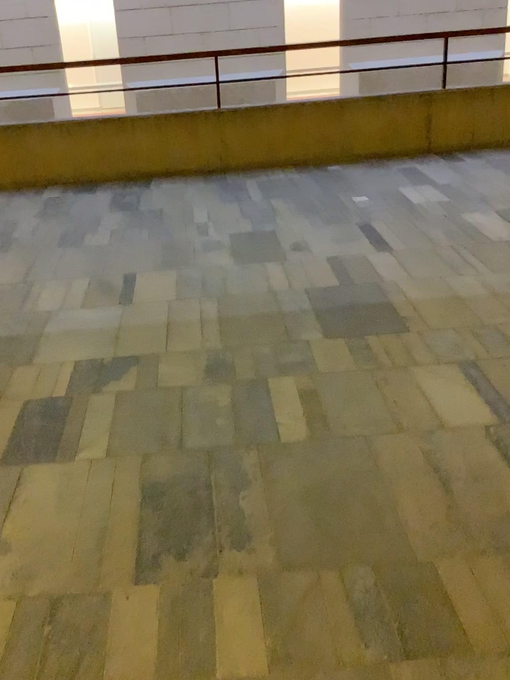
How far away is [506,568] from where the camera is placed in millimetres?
1899

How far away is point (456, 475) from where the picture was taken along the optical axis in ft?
7.44

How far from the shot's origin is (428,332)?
318cm

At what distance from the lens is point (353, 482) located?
2260mm

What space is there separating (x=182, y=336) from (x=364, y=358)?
800mm

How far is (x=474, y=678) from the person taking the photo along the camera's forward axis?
1614 mm

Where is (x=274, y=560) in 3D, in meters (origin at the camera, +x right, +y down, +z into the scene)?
(0.05, 0.57, 1.96)

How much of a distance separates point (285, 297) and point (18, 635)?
2189mm

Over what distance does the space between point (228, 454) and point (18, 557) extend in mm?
726

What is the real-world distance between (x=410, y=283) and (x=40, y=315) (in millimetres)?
1803

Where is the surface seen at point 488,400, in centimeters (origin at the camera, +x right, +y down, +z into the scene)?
(80, 21, 264)

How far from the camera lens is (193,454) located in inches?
96.1

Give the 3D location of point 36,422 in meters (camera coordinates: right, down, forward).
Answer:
(-0.78, 0.29, 2.67)

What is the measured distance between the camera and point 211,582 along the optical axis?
6.23 ft

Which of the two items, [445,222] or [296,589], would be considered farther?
[445,222]

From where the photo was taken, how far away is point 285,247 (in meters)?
4.33

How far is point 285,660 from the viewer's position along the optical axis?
5.49 feet

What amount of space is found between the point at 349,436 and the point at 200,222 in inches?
108

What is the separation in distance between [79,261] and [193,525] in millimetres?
2529
